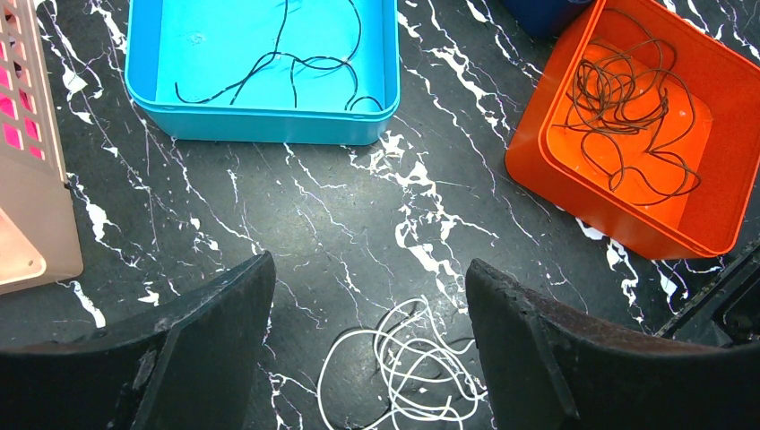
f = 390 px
Need the left-right offset of the peach plastic lattice basket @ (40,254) wrt the fingertips. [centimeters] Answer: left by 19.9cm
On which side, left or right, of the fingers is the orange tray @ (552,170)? Answer: right
How far left/right must the TCP travel to sit in line with the teal rounded-corner plastic tray @ (199,40) in centimeters? Answer: left by 13.9cm
Is the gripper going to be short of the teal rounded-corner plastic tray @ (199,40) even after moving 50cm in the direction it points? Write 1 for yes and 0 for no. Answer: 0
How far away along the pointing direction is the orange tray @ (552,170) from the gripper fingertips in centimeters? Answer: about 13.9cm
